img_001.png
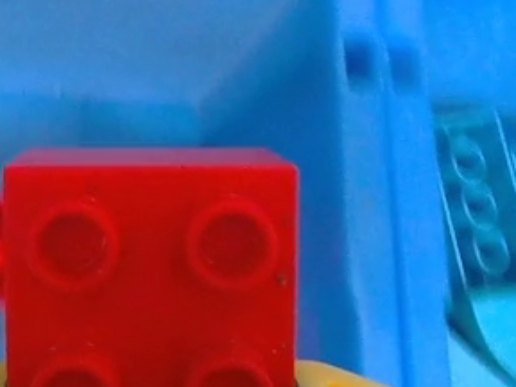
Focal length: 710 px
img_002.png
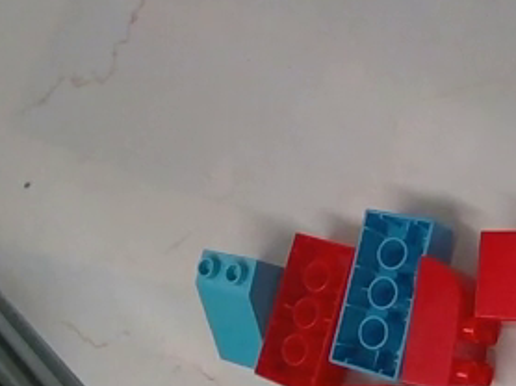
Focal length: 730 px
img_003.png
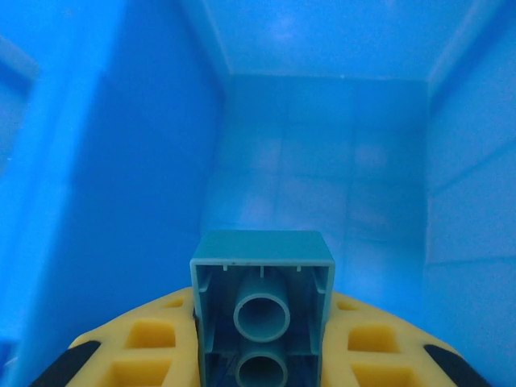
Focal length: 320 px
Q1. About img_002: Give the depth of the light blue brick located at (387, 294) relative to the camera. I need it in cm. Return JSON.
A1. {"answer_cm": 29.0}

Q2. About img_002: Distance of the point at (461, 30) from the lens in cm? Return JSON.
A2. {"answer_cm": 31.7}

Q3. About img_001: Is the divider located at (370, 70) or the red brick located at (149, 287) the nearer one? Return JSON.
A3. {"answer": "red brick"}

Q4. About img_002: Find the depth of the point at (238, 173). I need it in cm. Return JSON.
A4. {"answer_cm": 37.6}

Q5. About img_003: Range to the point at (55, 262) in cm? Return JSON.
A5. {"answer_cm": 8.6}

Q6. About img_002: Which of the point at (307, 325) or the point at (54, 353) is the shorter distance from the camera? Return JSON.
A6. {"answer": "point at (307, 325)"}

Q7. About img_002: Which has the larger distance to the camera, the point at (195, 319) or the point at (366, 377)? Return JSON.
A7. {"answer": "point at (195, 319)"}

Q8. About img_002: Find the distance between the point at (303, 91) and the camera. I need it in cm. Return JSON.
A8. {"answer_cm": 36.3}

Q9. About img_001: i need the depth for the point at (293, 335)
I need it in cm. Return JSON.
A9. {"answer_cm": 7.6}

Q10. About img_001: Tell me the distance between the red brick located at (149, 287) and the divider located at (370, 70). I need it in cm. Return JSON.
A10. {"answer_cm": 10.1}

